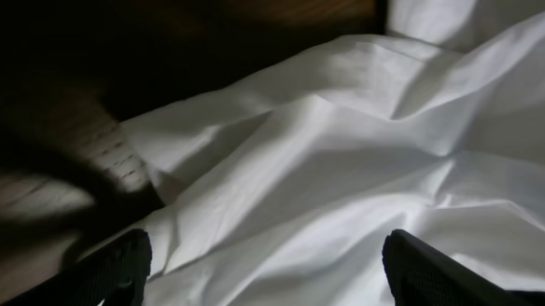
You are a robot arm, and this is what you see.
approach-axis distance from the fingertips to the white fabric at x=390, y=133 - 0.07 m.
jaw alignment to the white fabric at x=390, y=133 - Right by 0.06 m, up by 0.01 m.
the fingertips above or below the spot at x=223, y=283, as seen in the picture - Above.
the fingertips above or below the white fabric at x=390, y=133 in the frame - Below.
